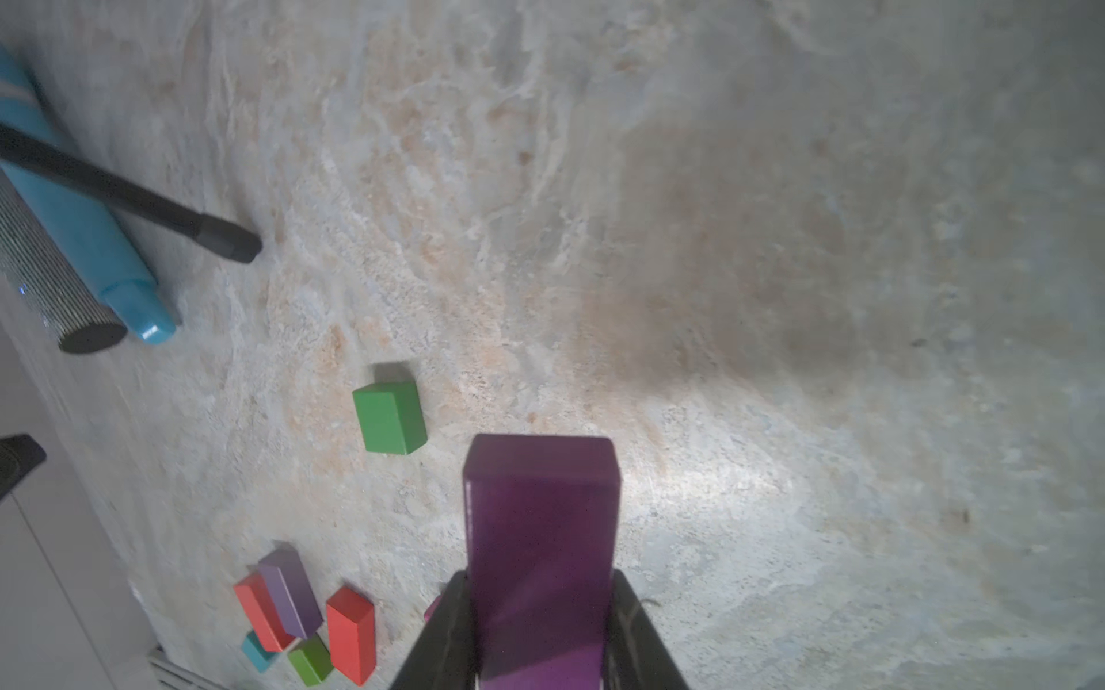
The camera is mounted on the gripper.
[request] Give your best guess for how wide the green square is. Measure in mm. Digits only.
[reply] 34
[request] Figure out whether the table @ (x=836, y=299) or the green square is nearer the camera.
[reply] table
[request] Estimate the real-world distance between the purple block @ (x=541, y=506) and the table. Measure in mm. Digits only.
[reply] 104
